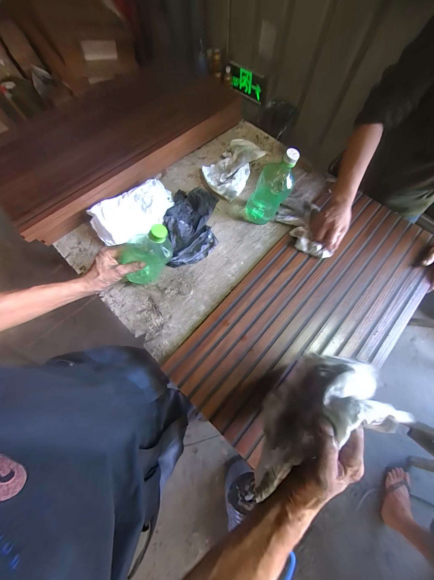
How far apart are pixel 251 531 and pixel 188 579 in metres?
0.09

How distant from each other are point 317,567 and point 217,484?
0.57 meters

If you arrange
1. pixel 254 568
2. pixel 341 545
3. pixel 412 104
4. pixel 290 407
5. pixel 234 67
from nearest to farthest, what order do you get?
pixel 254 568, pixel 290 407, pixel 412 104, pixel 341 545, pixel 234 67

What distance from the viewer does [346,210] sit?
1.641ft

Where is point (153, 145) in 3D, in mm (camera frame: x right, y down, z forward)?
(-181, -411, 572)

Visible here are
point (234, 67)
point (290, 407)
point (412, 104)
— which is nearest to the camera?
point (290, 407)

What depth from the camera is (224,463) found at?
41.31 inches

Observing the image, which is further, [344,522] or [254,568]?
[344,522]

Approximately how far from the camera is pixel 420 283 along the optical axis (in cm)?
51.8

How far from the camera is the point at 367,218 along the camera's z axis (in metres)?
0.58

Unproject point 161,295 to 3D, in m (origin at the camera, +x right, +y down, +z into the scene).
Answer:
(-0.147, 0.016, 0.529)

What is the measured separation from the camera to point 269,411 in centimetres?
40.0

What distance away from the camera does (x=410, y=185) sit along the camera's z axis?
59.5 cm

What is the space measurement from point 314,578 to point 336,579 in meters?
0.09

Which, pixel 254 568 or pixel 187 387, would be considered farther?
pixel 187 387

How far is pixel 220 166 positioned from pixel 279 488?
0.77 meters

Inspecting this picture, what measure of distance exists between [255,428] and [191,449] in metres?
0.94

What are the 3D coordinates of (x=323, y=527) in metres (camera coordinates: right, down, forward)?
(0.538, 1.191, 1.011)

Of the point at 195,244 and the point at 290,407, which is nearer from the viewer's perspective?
the point at 290,407

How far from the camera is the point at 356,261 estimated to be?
54.3cm

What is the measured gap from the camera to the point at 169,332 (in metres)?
0.50

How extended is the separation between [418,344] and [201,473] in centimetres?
145.6

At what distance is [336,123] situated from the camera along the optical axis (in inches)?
41.17
